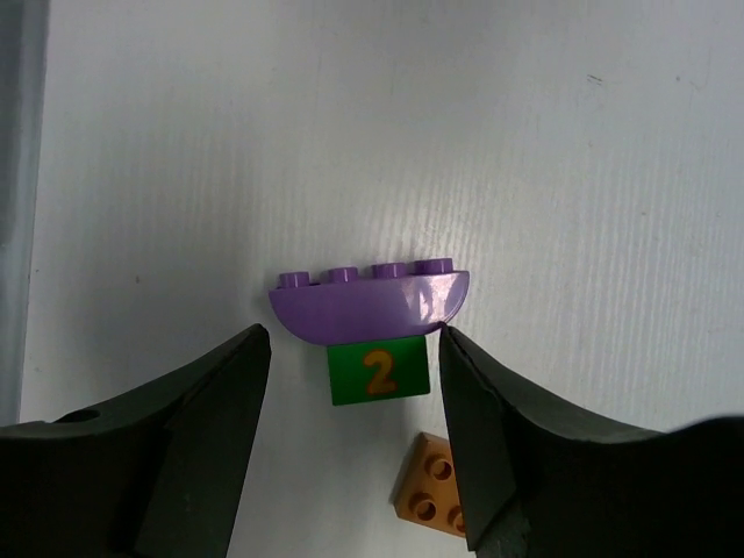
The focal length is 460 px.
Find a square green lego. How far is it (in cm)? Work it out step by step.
Position in the image: (376, 371)
Edge pixels: (330, 376), (427, 365)
Apparent span = √((427 - 330)² + (376 - 365)²) = 98 px
True span ≈ 3.2 cm
Depth = focal length × true span / apparent span = 460 × 3.2 / 98 = 15.0 cm
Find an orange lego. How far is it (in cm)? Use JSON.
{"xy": [427, 500], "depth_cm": 17.1}
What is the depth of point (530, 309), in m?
0.18
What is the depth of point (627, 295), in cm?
18.7
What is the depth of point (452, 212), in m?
0.18
